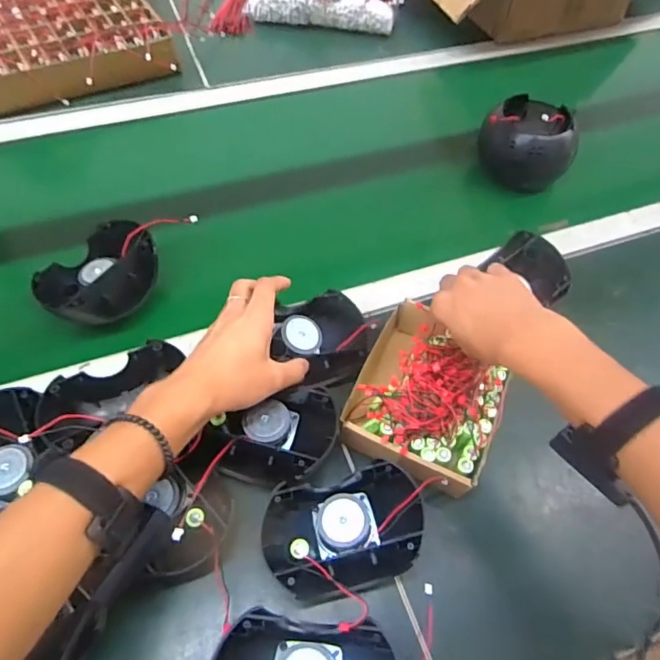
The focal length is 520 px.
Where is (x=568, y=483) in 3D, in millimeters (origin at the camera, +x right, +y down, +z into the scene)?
(234, 151, 494)

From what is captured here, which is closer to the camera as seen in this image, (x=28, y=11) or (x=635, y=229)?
(x=635, y=229)

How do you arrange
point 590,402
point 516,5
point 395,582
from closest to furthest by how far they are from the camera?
point 590,402
point 395,582
point 516,5

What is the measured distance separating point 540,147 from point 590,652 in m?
0.582

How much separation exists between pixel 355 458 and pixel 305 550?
0.424ft

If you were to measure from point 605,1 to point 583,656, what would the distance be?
41.94 inches

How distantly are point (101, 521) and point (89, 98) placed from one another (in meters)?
0.696

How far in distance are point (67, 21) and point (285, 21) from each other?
360mm

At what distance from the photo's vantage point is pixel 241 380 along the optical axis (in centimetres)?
41.3

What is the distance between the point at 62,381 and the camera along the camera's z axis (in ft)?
1.593

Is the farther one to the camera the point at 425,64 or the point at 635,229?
the point at 425,64

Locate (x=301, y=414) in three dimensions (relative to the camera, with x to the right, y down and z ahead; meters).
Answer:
(-0.028, 0.086, 0.519)

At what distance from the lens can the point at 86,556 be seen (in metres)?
0.323

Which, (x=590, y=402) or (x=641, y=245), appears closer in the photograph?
(x=590, y=402)

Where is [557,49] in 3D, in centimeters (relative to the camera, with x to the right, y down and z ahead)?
(44.0, -53.9, 99.1)

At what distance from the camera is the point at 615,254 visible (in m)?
0.678

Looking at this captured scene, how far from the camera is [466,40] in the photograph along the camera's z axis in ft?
3.180

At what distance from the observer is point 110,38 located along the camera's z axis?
32.13 inches

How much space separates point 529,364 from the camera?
0.387 meters

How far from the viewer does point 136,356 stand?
19.91 inches

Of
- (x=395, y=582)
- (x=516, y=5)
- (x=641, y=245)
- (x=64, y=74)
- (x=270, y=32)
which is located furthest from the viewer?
(x=270, y=32)

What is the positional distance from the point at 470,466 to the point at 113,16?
0.884 meters

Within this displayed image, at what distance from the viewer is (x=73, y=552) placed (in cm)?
31.2
